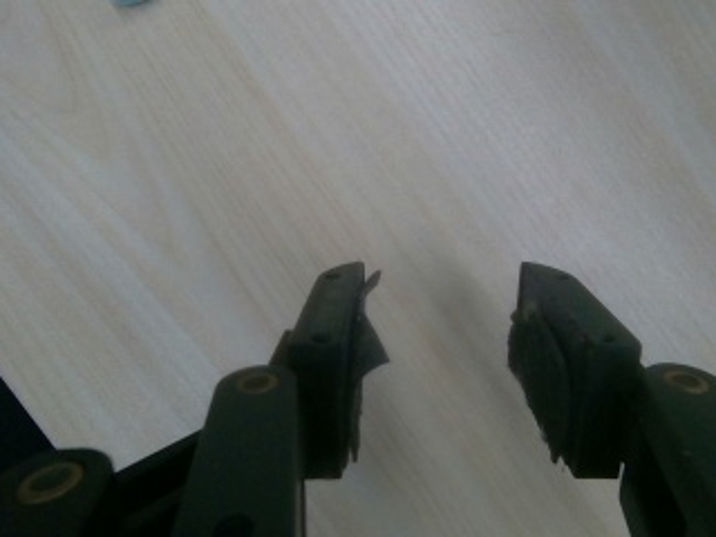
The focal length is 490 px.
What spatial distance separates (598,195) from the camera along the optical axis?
13.0 cm

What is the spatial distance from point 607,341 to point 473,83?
0.288ft

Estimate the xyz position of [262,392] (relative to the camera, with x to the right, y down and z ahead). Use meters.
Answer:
(-0.013, 0.017, 0.068)

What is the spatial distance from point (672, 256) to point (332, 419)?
0.110 m

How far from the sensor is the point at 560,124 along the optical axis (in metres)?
0.129

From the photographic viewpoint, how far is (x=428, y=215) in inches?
5.33

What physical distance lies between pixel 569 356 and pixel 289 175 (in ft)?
0.304

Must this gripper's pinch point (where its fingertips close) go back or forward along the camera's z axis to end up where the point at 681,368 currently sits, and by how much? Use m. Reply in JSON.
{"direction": "back", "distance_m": 0.045}

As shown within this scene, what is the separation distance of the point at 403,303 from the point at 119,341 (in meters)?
0.084

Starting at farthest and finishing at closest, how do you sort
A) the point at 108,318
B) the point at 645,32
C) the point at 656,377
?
1. the point at 108,318
2. the point at 645,32
3. the point at 656,377

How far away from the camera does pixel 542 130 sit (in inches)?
5.12

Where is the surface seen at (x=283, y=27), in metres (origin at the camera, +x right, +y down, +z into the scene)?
(-0.020, -0.067, 0.136)

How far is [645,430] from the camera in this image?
0.202 feet

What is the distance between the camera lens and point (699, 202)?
126 millimetres

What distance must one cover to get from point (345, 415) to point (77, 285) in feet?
0.359

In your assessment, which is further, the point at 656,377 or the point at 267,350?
the point at 267,350

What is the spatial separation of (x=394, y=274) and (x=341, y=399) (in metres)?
0.068

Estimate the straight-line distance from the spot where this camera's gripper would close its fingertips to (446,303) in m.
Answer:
0.027

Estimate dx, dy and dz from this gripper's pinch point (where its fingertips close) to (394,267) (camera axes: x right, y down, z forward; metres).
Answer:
(-0.007, -0.007, 0.026)

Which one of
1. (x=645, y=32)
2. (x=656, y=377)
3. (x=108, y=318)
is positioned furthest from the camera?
(x=108, y=318)

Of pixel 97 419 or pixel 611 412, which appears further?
pixel 97 419

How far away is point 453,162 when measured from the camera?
13.4 centimetres

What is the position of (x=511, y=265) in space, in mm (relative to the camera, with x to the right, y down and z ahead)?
(43, -1, 135)

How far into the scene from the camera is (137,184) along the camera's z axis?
5.66 inches

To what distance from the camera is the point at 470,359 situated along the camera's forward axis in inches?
5.40

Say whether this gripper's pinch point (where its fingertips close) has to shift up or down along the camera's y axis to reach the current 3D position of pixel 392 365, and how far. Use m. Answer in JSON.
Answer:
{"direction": "down", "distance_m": 0.021}

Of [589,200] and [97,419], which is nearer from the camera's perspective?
[589,200]
